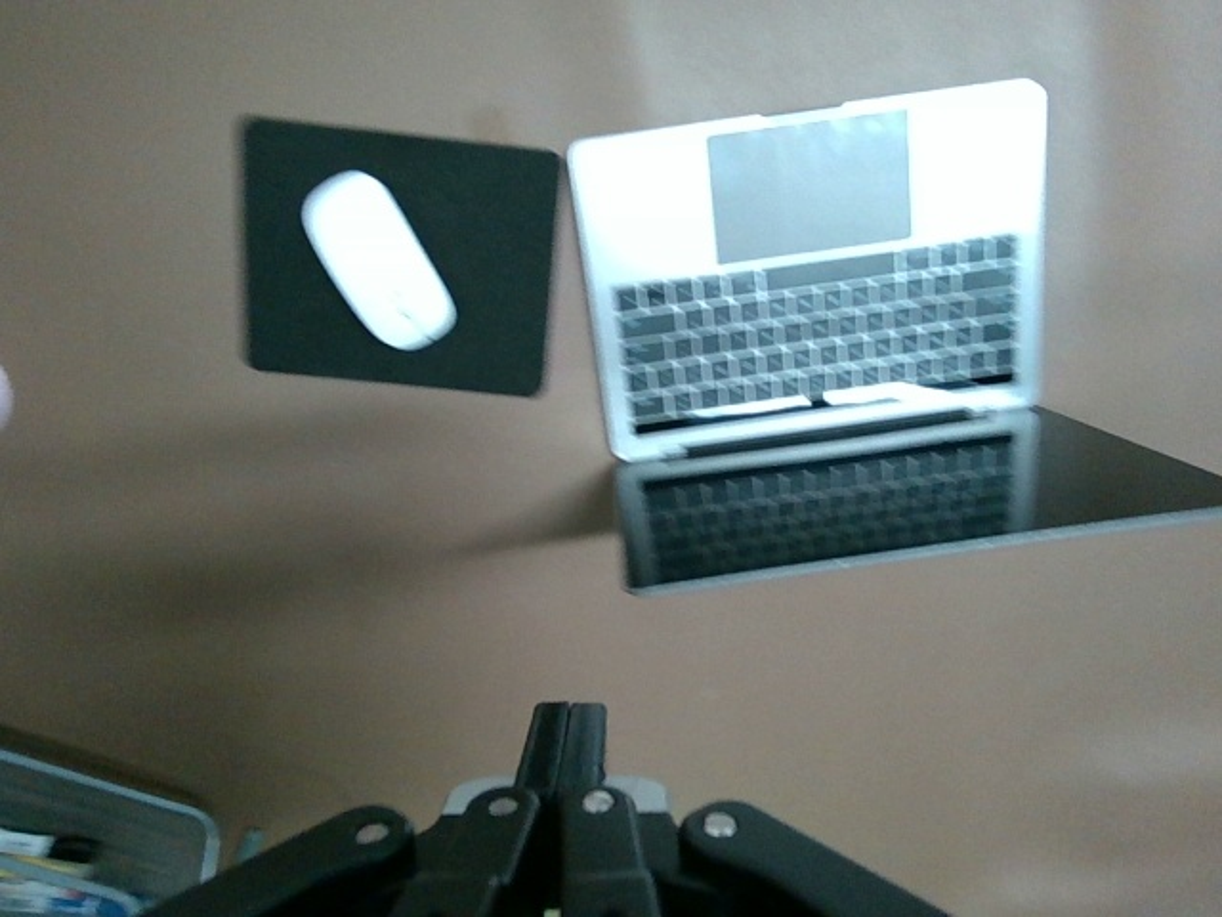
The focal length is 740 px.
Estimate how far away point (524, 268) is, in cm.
49.2
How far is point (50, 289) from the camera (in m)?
0.488
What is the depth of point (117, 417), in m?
0.512
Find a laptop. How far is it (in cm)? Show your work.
Pixel: (812, 281)
Endpoints: (598, 365), (1041, 303)
Size in pixels = √((1041 − 598)² + (365 − 303)²) = 447 px
Real size ≈ 30.7 cm
Depth = focal length × real size ÷ size in pixels = 740 × 30.7 ÷ 447 = 50.8 cm
